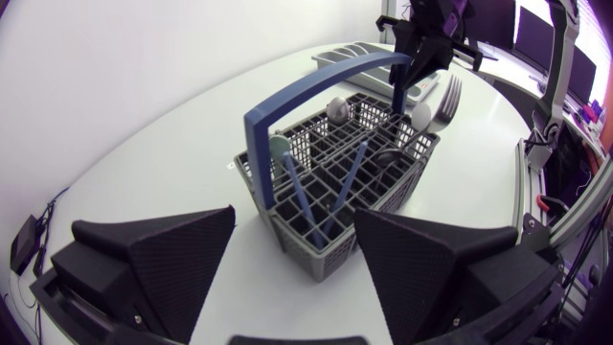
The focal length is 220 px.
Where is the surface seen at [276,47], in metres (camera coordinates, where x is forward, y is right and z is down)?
(0.794, -0.085, -0.438)

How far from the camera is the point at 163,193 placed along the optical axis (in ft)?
1.190

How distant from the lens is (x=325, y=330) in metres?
0.194

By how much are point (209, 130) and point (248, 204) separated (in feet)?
0.814

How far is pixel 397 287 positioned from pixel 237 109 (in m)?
0.549

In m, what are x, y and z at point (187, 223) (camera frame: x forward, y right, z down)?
(0.063, -0.036, 0.022)

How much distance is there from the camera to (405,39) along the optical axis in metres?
0.222

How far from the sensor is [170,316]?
0.045 m

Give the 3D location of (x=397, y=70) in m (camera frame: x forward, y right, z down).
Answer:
(0.236, 0.124, -0.107)

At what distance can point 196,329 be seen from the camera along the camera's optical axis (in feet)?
0.633

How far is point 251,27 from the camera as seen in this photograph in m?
0.670

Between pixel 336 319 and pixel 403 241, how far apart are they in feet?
0.723

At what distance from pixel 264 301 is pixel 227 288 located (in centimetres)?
5.3

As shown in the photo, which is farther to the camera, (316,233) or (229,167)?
(229,167)

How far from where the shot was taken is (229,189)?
36.0 cm

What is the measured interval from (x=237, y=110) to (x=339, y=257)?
1.474ft

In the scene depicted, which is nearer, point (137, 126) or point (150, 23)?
point (150, 23)

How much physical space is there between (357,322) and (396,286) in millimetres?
207

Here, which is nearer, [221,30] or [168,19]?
[168,19]

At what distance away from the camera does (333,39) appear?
100.3 centimetres

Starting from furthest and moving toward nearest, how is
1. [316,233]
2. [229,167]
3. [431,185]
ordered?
[229,167]
[431,185]
[316,233]

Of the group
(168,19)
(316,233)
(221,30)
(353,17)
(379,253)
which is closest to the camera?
(379,253)

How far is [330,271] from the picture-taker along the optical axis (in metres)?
0.232
